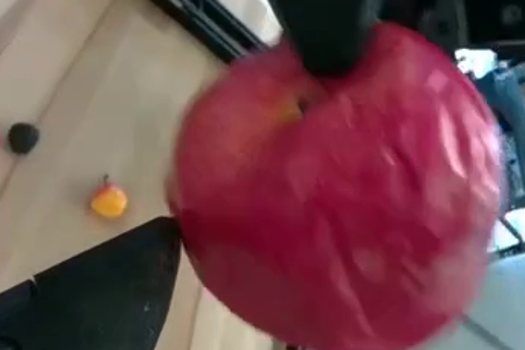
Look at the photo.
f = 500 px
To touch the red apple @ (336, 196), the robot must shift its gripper 0.9 cm left, 1.7 cm up and 1.5 cm back.
